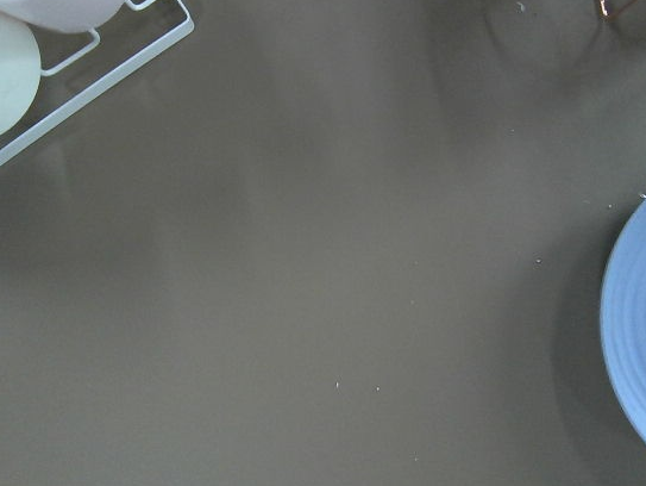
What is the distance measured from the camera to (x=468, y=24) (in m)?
0.376

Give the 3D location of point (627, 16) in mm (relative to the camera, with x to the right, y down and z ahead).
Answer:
(212, -158, 378)

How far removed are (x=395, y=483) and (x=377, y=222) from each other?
17.0 cm

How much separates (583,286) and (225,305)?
240mm

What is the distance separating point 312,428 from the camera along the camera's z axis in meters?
0.362

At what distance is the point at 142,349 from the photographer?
364 mm

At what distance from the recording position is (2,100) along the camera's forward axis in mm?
272

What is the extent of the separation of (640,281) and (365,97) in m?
0.222

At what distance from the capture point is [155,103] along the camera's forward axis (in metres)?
0.372

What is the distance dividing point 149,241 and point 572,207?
285 millimetres

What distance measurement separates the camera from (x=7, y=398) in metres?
0.361

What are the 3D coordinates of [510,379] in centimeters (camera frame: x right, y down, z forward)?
(12.4, 9.0, 36.6)

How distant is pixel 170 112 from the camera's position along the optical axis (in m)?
0.372

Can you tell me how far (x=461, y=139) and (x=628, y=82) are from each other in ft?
0.408

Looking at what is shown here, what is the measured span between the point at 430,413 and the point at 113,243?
0.774 ft

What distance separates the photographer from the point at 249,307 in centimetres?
36.6

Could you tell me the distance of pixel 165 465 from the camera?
360 mm

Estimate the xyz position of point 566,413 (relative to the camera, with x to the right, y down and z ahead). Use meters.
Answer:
(0.162, 0.113, 0.365)
